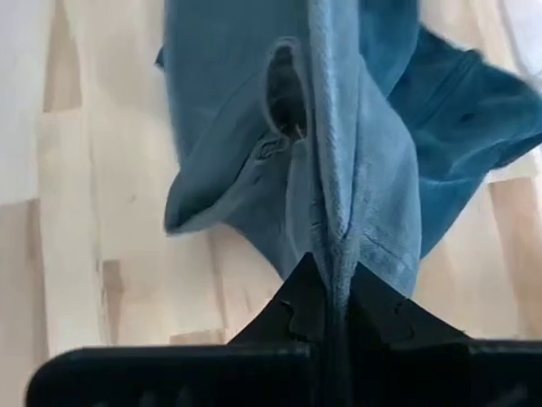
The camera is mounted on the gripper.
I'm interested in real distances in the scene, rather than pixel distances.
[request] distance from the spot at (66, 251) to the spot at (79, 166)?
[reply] about 68 mm
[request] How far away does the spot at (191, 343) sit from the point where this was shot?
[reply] about 276 mm
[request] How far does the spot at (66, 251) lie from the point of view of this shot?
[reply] about 292 mm
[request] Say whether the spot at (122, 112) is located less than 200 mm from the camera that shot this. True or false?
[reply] false
